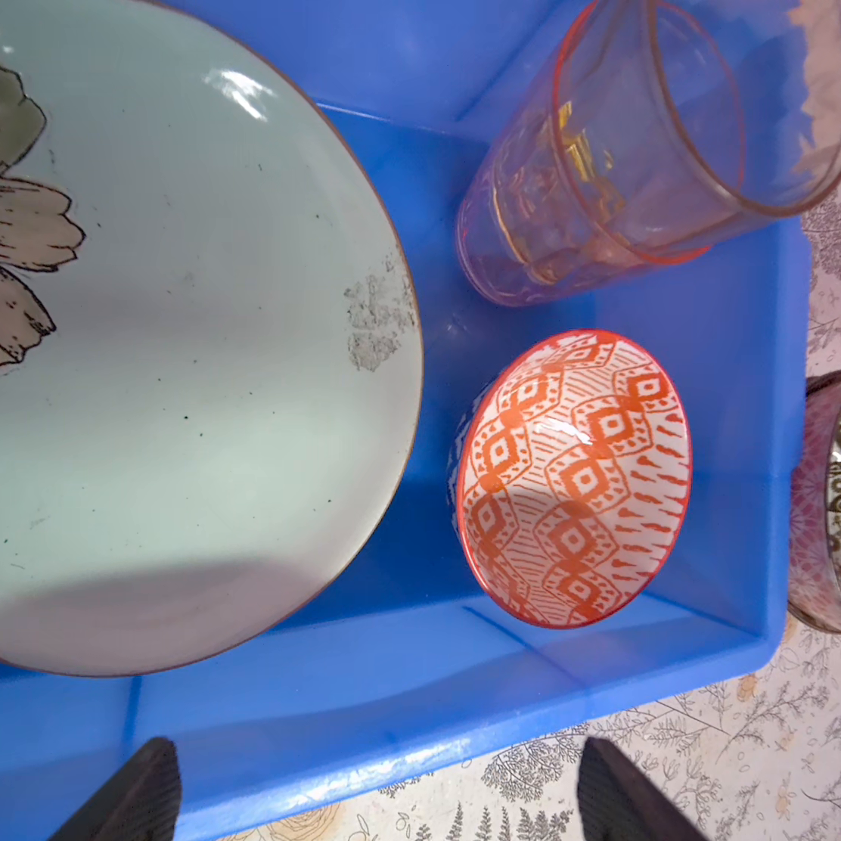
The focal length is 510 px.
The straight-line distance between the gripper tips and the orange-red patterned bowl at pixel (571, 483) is 7.9 inches.
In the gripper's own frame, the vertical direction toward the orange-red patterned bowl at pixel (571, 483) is down.
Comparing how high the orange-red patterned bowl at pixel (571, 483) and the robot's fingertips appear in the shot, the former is higher.
